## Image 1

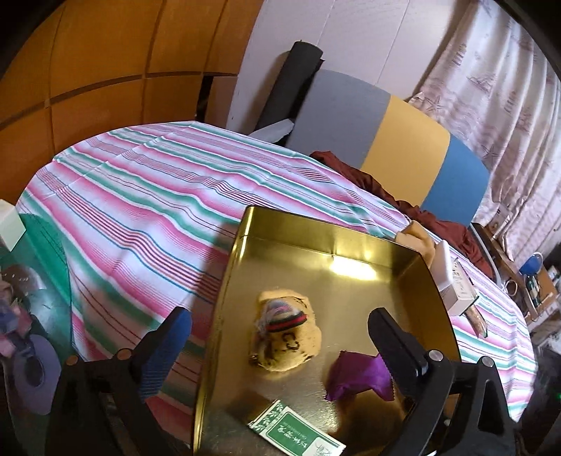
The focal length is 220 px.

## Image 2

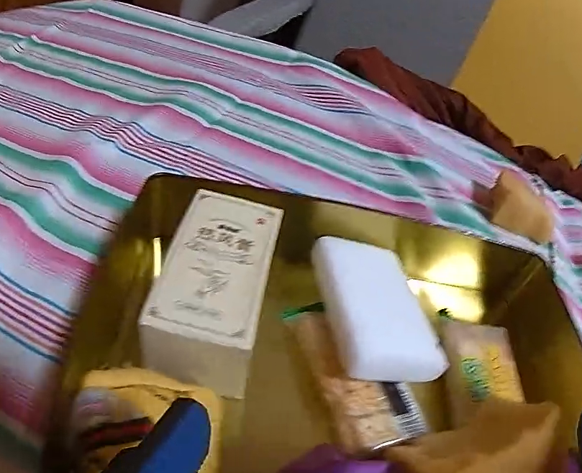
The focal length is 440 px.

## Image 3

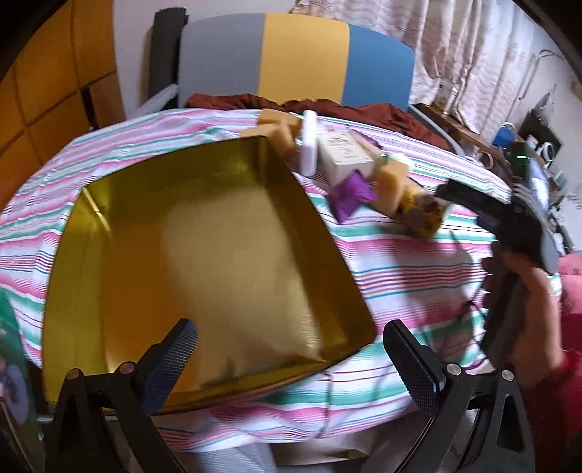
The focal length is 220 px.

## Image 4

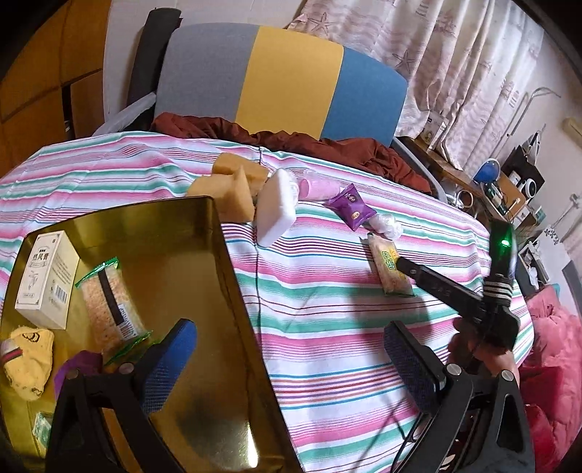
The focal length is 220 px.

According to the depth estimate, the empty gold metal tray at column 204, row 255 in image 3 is 22 cm from the camera.
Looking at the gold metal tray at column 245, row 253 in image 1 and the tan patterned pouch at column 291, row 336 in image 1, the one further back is the gold metal tray.
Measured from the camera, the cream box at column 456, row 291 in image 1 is 26 cm away.
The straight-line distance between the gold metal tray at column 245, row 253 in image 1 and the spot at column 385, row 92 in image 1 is 105 cm.
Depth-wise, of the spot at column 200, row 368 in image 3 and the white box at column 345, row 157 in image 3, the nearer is the spot at column 200, row 368 in image 3.
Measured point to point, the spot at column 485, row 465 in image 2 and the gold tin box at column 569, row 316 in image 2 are 15 cm apart.
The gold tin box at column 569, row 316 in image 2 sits 24 cm from the camera.
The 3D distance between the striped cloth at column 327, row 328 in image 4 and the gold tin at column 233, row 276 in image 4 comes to 11 cm.
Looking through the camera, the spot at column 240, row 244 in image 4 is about 26 cm away.
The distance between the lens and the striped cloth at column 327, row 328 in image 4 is 23 cm.
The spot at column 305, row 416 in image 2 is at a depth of 22 cm.
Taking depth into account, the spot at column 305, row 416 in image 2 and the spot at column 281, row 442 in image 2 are 2 cm apart.
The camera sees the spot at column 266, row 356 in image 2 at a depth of 24 cm.
